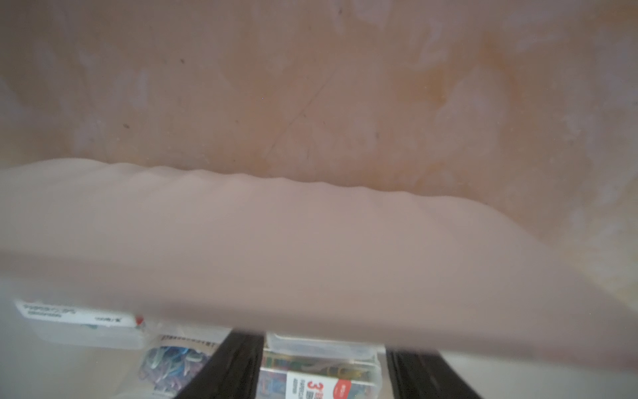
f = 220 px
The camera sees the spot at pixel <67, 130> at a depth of 9.4 cm.
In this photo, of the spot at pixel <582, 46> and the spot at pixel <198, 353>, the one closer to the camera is the spot at pixel <582, 46>.
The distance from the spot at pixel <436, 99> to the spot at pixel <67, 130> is 14.9 cm.
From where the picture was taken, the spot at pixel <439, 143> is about 8.5 cm away.
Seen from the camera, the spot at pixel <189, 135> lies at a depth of 9.1 cm.
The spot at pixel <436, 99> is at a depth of 7.9 cm.
